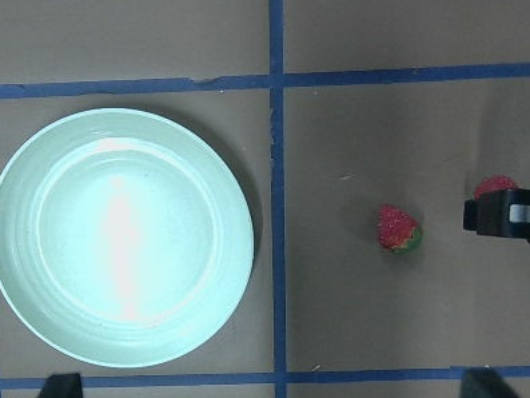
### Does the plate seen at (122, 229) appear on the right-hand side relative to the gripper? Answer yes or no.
no

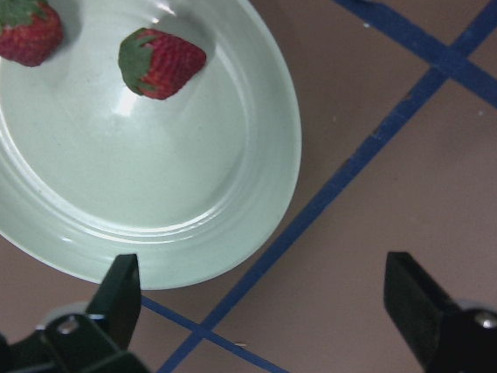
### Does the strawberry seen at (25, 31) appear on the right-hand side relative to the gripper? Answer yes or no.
no

